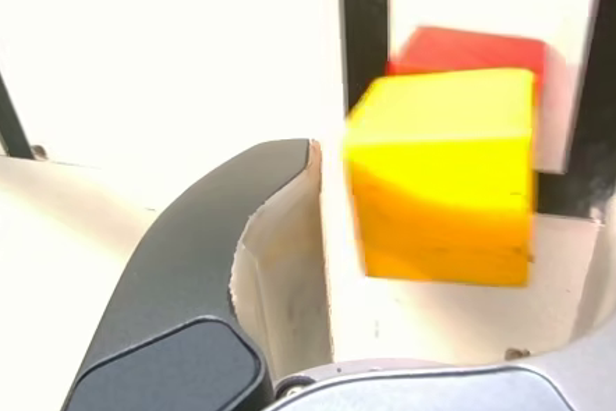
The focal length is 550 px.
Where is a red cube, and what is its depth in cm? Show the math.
Location: (473, 53)
Endpoints: (404, 44), (546, 74)
Apparent size = sqrt((546 - 404)^2 + (74 - 44)^2) = 145 px
Physical size: about 4.5 cm
Distance from the camera = focal length * physical size / apparent size = 550 * 4.5 / 145 = 17.1 cm
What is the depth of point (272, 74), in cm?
20.9
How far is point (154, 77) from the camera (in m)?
0.228
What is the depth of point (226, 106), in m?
0.224
